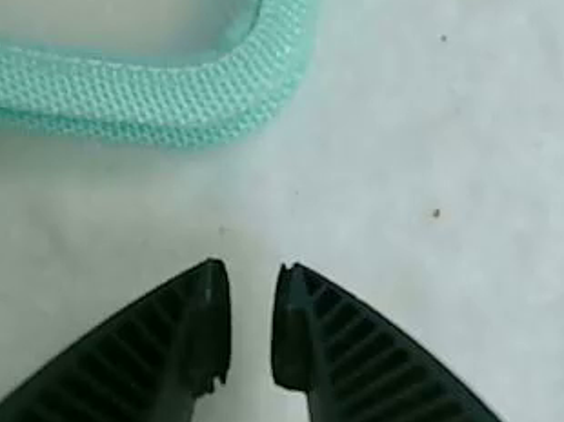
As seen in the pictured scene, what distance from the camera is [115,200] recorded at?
16.5 cm

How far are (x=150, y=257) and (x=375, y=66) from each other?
0.061 m

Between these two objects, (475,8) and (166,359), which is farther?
(475,8)

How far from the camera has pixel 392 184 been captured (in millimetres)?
170

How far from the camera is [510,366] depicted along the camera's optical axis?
0.168 meters

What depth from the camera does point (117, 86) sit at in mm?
150

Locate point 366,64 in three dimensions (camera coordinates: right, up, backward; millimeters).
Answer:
(18, 31, -172)

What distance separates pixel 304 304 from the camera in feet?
0.403

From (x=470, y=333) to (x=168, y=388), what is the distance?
0.080 m

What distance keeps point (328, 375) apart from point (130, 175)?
75mm

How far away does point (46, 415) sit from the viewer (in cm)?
9.9

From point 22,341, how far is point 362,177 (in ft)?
0.246

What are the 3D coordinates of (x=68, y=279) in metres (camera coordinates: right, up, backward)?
(-0.042, -0.013, -0.163)

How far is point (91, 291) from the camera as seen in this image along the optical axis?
6.41 inches

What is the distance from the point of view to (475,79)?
0.173 metres

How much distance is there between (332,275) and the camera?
0.166 meters

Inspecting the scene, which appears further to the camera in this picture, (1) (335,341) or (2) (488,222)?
(2) (488,222)

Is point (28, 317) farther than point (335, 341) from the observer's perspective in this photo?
Yes

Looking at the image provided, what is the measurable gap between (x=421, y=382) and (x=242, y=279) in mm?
66

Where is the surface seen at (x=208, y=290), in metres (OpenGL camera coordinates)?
(-0.012, -0.012, -0.130)

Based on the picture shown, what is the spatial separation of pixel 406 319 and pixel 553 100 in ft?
0.186
